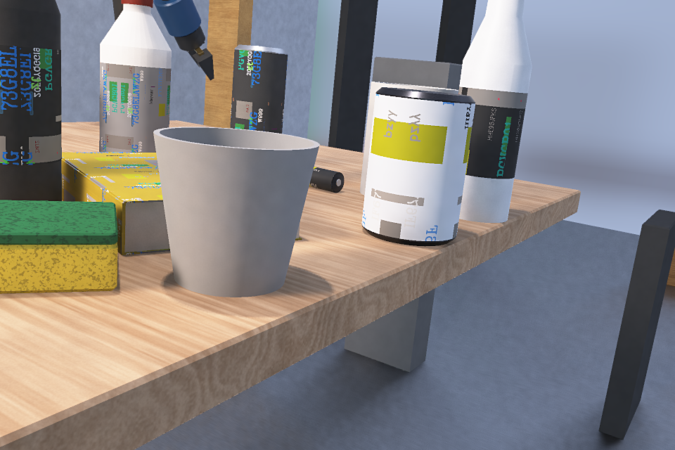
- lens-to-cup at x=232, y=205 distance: 31.7 centimetres
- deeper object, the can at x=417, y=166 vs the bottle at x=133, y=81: The bottle
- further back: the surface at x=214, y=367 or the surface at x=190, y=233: The surface at x=190, y=233
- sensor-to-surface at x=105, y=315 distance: 30.0 centimetres
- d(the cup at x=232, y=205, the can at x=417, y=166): 18.0 centimetres
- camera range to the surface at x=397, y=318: 209.7 centimetres
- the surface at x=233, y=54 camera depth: 186.5 centimetres
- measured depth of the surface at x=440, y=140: 45.4 centimetres
